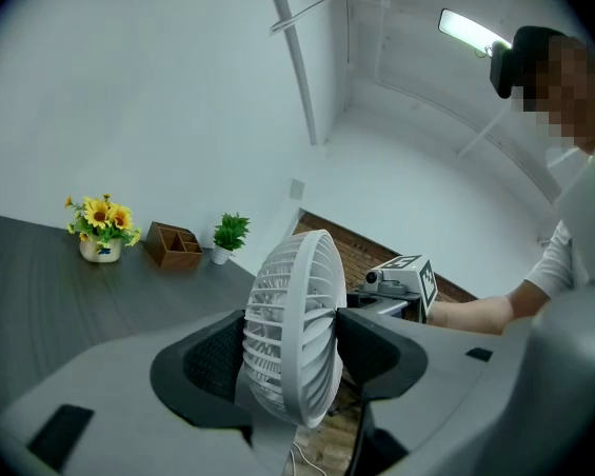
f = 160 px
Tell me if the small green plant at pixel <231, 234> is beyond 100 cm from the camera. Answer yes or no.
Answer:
no
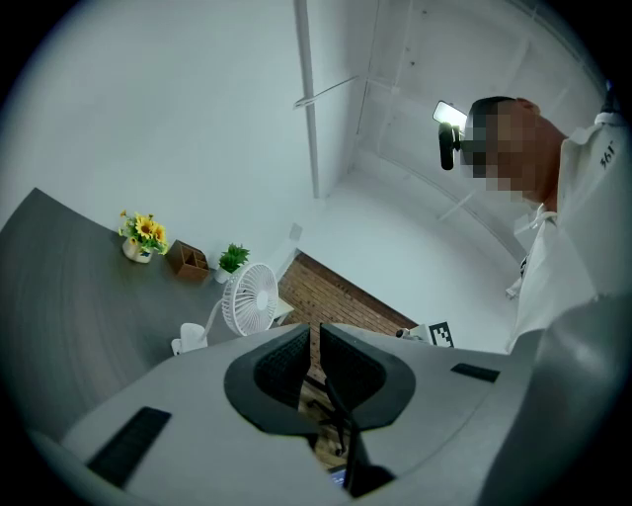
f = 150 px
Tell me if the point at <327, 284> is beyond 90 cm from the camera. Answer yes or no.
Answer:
yes
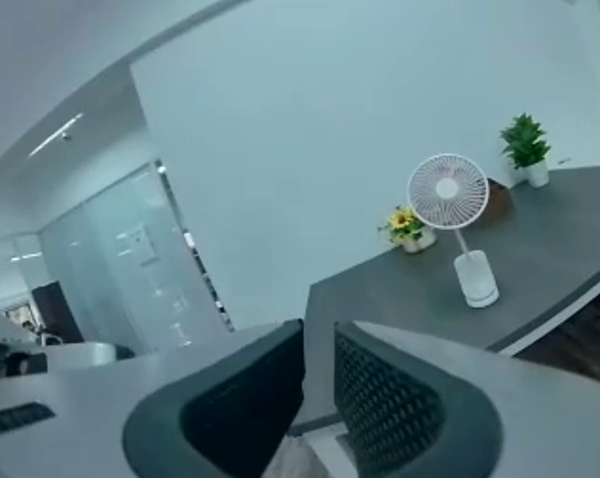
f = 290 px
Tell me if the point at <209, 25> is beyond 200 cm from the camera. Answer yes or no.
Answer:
no
